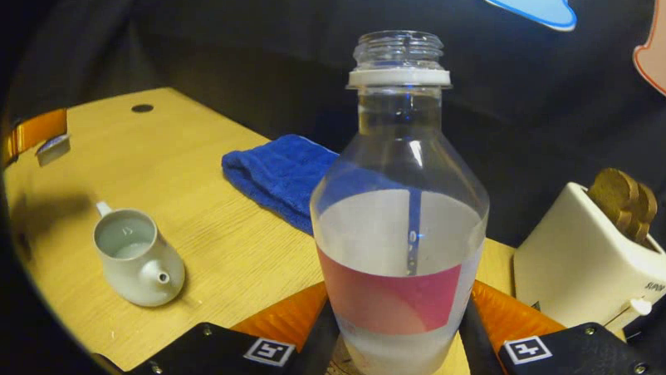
[request] Estimate the camera's range to the uncapped bottle. Not visible? Then just say "n/a".
[reply] 7.5 cm
[request] Next: pixel (199, 113) or the toaster, which is closer to the camera? Not visible? Then just say "n/a".
[reply] the toaster
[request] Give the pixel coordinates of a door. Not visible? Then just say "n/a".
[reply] n/a
[request] distance camera pixel (365, 202)
[reply] 7.8 cm
[request] Locate a blue towel and estimate the distance from the camera (centimeters). Not visible? Then just say "n/a".
[reply] (278, 174), 33.9 cm
[request] Give me the range from the camera to pixel (281, 100).
[reply] 42.9 cm
